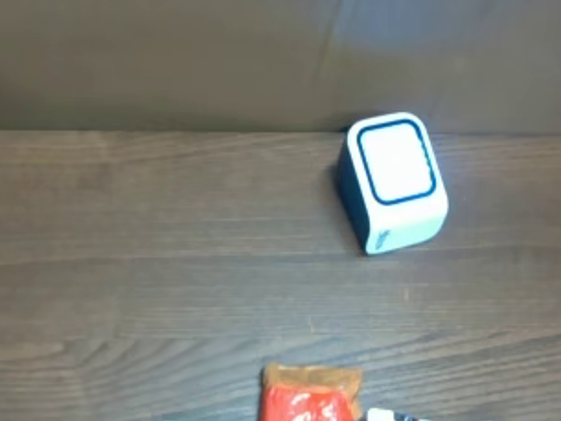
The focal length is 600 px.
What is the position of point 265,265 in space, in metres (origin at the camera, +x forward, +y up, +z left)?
(0.627, -0.058, 0.016)

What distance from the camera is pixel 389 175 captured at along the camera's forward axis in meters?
0.614

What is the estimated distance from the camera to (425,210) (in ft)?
2.015

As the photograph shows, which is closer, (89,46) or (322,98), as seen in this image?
(89,46)

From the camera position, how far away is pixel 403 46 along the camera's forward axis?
2.074ft

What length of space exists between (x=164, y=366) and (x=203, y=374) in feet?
0.122

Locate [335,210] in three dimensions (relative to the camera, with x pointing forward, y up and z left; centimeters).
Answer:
(67.4, -0.1, -6.1)

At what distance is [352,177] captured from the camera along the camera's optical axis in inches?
24.62

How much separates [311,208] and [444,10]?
241mm

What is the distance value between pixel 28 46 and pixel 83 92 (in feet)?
0.254

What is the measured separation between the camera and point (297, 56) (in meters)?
0.633

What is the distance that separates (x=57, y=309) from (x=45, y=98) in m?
0.241

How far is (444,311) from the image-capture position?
2.052 ft

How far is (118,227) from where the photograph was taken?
628mm

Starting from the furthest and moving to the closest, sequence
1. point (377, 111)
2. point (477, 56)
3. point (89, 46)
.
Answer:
point (377, 111), point (477, 56), point (89, 46)

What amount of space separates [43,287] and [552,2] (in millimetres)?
572

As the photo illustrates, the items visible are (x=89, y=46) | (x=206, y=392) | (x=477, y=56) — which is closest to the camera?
(x=206, y=392)

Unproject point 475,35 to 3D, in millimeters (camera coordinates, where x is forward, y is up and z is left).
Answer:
(628, 178, -198)

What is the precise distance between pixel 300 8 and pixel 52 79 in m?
0.273

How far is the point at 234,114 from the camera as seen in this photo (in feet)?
2.308

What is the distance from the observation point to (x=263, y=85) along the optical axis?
26.23 inches

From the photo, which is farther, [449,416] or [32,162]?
[32,162]

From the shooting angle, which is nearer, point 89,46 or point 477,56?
point 89,46
